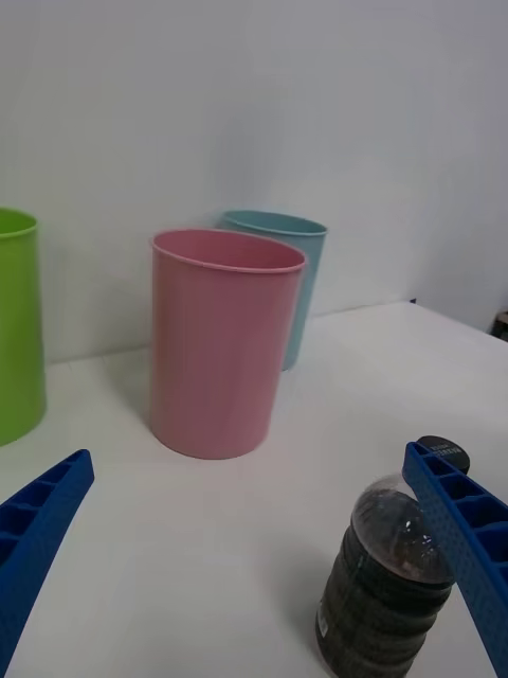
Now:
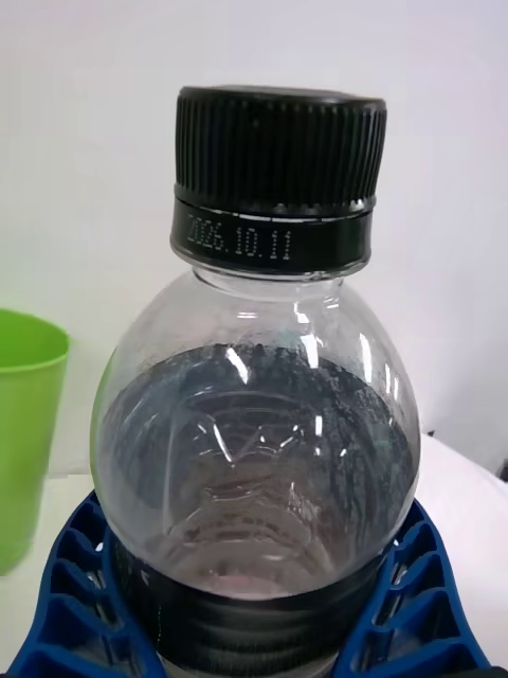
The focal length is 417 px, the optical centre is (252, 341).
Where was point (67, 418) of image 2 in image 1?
[56, 306]
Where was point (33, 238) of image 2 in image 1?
out of view
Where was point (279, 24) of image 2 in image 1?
out of view
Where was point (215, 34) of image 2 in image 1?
out of view
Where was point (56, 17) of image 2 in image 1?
out of view
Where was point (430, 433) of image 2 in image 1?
[412, 301]
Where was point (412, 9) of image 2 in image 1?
out of view
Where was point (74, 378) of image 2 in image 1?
[54, 267]
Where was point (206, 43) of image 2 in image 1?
out of view
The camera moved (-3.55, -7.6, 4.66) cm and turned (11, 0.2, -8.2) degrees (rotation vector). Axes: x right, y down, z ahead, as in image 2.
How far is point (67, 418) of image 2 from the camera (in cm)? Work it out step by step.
In image 1: (56, 306)
Lens distortion: small
Corrected for the turn = (56, 306) rotated by (-11, -0.2, 8.2) degrees = (56, 358)
Shift in y = 358 - 418 = -60 px
Pixels from centre = 358 - 341 = 17 px
Depth = (focal length * move down - pixels from centre * move ahead) / shift = (417 * (-7.6) - 17 * 4.66) / (-60) = (-3169.2 - 79.22) / (-60) = -3248.42 / (-60) = 54.1 cm
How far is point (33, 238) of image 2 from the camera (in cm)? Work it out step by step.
In image 1: out of view, so can't triangulate
Depth: about 43.9 cm
